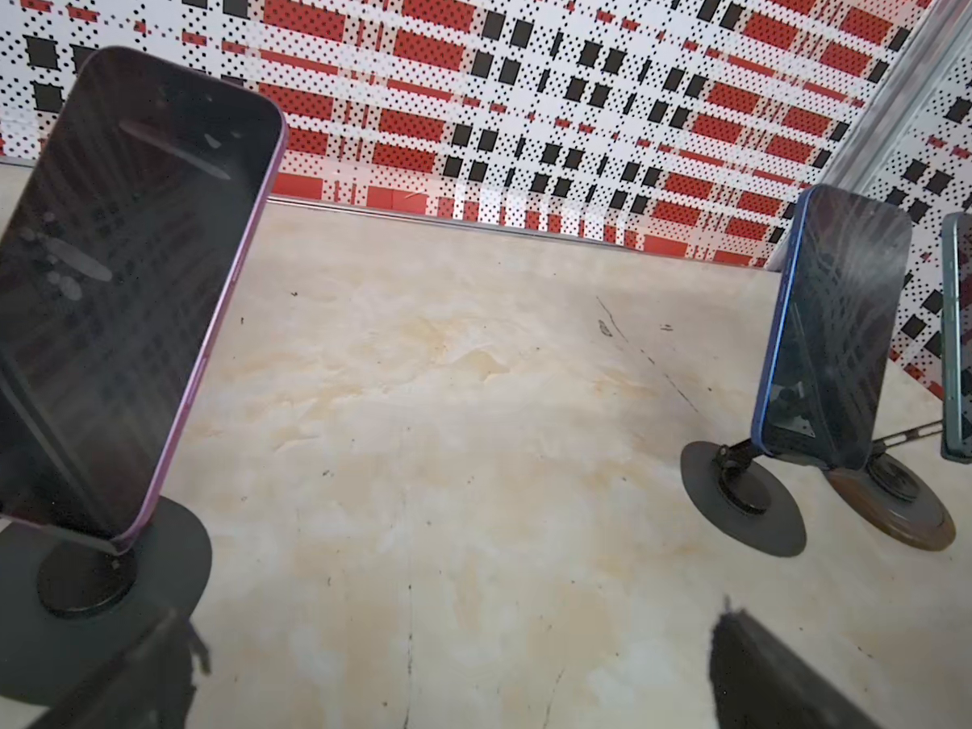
Prompt: Picture a shutter sliding up over the image from the bottom. Which gets covered first: the purple-edged phone at (45, 434) or the black phone at (846, 249)?
Response: the purple-edged phone

Prompt: If we want the purple-edged phone at (45, 434) and the black phone at (846, 249) less likely to touch, which way should the black phone at (846, 249) be nudged sideways in the picture, left or right?
Response: right

Prompt: If I poke the black phone at (846, 249) on its left side, will it slide toward the centre of the photo?
Response: no

Prompt: With x increasing rightward, is the step dx from the dark grey metal stand at (45, 606) to the image centre positive?
Response: yes

Prompt: If the purple-edged phone at (45, 434) were put where the black phone at (846, 249) is and the black phone at (846, 249) where the purple-edged phone at (45, 434) is, would the black phone at (846, 249) be moving away from the camera?
Response: no

Prompt: Scanning the photo from top to bottom, which of the purple-edged phone at (45, 434) or the black phone at (846, 249) would you reach last?
Response: the purple-edged phone

